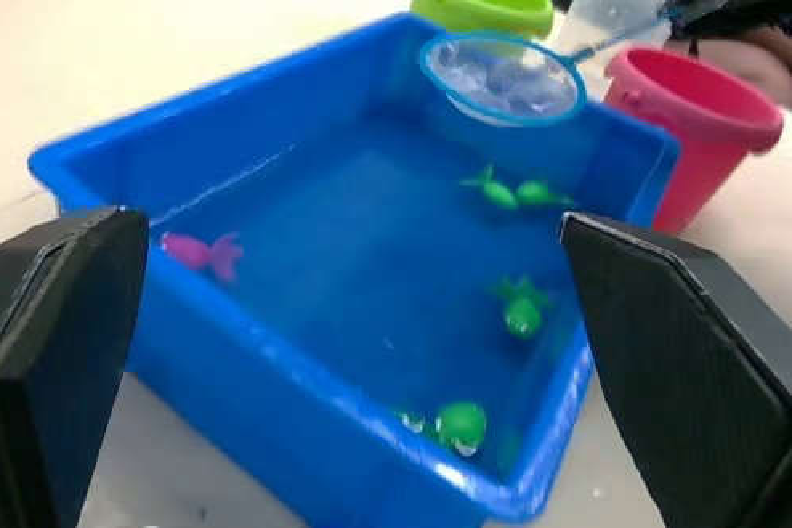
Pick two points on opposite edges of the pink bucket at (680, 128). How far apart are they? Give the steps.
Physical span ~ 10.5 cm
Opposite edges: (615, 57), (727, 179)
Apparent span = sqrt((727 - 615)**2 + (179 - 57)**2) = 166 px
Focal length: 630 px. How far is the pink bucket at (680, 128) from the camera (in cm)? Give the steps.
Distance from the camera = focal length * physical span / apparent span = 630 * 10.5 / 166 = 39.8 cm
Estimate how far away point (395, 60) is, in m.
0.424
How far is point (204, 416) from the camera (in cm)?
22.4
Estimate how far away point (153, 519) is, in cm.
21.0
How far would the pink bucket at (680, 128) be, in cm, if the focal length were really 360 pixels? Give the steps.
Distance from the camera = focal length * physical span / apparent span = 360 * 10.5 / 166 = 22.8 cm
